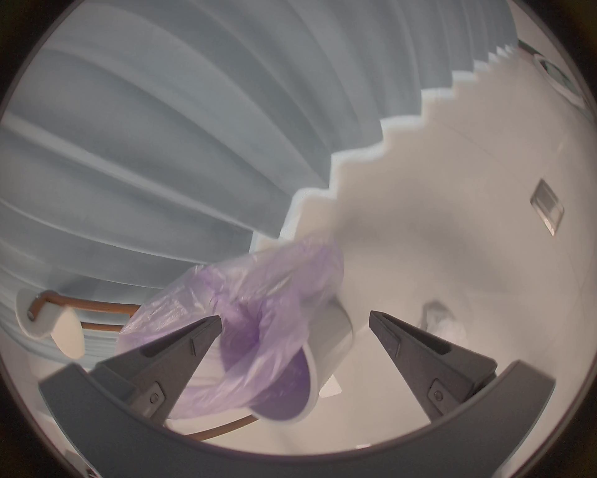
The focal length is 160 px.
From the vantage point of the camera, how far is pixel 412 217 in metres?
0.339

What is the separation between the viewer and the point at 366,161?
17.53 inches

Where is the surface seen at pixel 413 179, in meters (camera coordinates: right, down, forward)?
(0.307, -0.157, 0.352)

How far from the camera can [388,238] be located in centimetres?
36.3

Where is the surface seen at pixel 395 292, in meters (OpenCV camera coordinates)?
(0.224, 0.122, 0.322)

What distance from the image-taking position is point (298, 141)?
0.327 metres

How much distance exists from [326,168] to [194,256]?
1.560ft

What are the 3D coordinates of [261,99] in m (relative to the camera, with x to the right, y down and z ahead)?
(-0.061, -0.238, 0.217)

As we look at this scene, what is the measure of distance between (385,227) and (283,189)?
311 mm

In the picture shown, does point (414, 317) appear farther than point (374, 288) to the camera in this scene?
No

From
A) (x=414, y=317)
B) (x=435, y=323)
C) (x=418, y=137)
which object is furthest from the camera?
(x=418, y=137)

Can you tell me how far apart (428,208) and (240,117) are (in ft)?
1.486

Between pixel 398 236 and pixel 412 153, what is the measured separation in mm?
248

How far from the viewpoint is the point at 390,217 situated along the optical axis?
37.2 centimetres

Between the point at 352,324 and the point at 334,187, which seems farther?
the point at 334,187

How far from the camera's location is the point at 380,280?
0.350m

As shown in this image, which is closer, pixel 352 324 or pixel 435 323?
pixel 435 323

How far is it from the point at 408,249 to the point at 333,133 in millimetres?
365

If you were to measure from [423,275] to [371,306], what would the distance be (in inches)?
5.57

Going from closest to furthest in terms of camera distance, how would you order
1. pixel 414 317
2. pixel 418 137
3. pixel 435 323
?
pixel 435 323 < pixel 414 317 < pixel 418 137

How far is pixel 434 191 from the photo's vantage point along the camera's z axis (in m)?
0.315

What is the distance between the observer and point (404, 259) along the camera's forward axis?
1.079 ft

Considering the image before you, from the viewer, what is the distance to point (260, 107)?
223mm
